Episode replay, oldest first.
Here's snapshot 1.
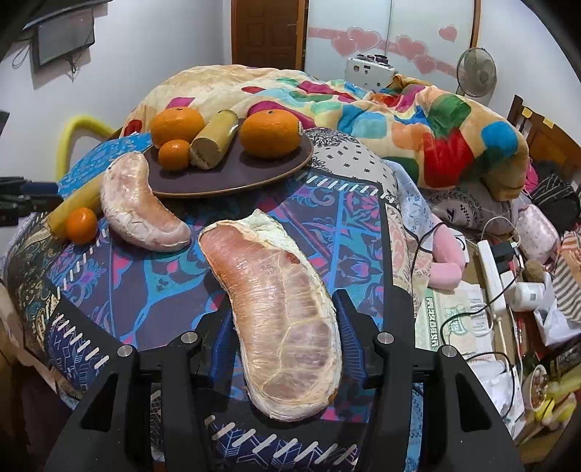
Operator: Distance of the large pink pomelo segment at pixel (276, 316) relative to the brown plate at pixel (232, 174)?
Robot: Close to 15.2 cm.
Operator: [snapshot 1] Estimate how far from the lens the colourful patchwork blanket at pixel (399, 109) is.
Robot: About 60.5 cm from the camera.
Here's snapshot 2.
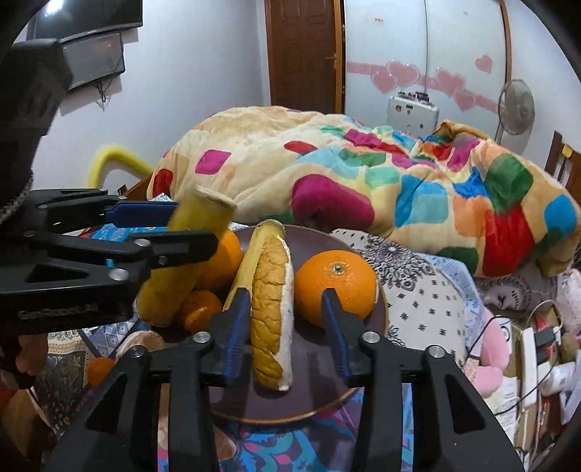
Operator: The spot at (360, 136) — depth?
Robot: Estimated at 75.8 cm.
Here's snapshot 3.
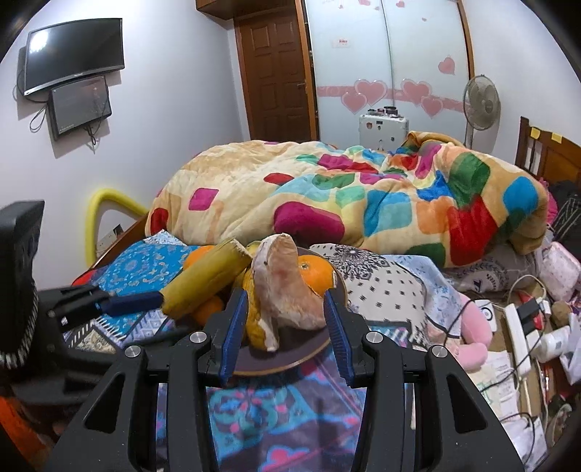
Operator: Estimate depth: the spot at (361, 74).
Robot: The spot at (361, 74) sits about 142.0 cm away.
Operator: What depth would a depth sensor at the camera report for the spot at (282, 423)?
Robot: That's 13.9 cm.
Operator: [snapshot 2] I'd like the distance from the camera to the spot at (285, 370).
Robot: Estimated at 11.3 cm.
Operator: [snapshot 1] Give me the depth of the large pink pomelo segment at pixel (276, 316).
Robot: Depth: 9.0 cm.
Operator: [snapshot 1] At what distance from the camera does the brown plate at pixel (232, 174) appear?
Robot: Roughly 20.1 cm from the viewpoint.
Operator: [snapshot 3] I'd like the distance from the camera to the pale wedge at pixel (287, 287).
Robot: It's 18.1 cm away.
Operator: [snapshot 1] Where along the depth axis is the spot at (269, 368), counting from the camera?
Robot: 7.8 cm from the camera.
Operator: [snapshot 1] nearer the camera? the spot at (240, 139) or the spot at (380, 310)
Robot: The spot at (380, 310) sits closer.
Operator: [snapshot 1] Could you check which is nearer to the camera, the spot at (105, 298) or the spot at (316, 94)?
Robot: Should be the spot at (105, 298).
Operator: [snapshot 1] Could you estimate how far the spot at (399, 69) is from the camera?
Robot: Its depth is about 127.4 cm.
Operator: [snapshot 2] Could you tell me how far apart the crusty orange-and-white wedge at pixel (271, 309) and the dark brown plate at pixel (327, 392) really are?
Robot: Straight line: 6.6 cm.
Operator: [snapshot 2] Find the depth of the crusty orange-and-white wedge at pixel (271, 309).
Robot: Somewhere near 12.1 cm.
